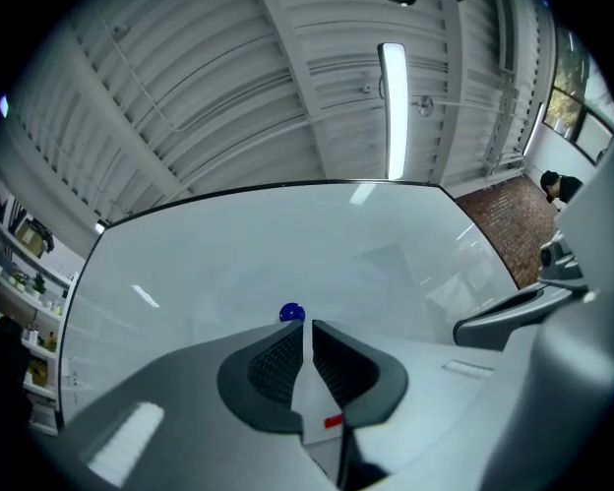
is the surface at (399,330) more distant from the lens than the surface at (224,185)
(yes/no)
no
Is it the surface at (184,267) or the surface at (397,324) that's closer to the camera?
the surface at (397,324)
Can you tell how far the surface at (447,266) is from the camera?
201 mm
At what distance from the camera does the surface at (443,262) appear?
207 mm
